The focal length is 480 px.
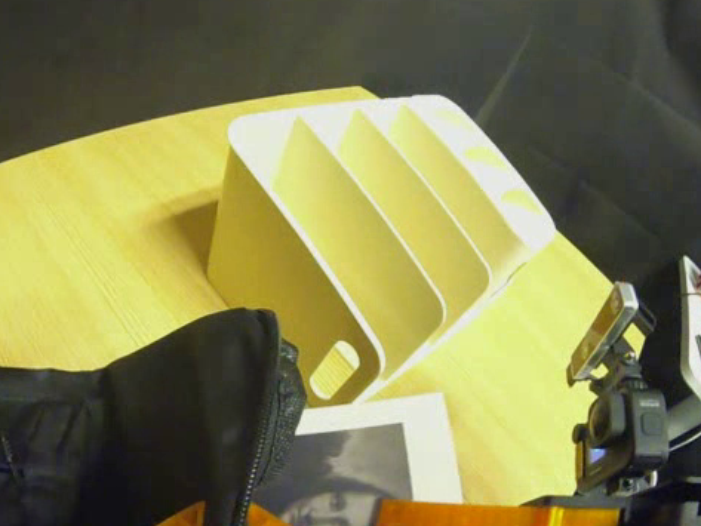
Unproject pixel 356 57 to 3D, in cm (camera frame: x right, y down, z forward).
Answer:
(3.4, -41.1, 77.0)

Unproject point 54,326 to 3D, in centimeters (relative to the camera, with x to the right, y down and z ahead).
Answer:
(-27.5, 6.2, 37.6)

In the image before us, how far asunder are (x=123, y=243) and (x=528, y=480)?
52.7 cm

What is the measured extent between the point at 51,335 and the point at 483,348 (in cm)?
47.4

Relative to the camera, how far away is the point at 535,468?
1.471ft

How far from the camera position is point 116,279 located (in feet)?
1.432

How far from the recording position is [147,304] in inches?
16.80

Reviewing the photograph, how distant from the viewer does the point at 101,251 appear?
0.457 metres

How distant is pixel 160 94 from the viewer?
2.125 ft

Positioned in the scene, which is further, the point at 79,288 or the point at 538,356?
the point at 538,356

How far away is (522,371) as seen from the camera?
544mm

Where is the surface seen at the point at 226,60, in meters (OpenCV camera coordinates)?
(-0.172, -0.373, 0.676)

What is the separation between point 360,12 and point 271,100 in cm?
24.0

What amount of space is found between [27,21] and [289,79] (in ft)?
1.477

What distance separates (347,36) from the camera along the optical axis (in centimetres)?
71.2

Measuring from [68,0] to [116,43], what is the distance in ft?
0.360

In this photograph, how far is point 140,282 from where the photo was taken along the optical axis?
443 mm

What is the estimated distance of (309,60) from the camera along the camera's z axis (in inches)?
29.20

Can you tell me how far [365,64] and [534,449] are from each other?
2.384ft
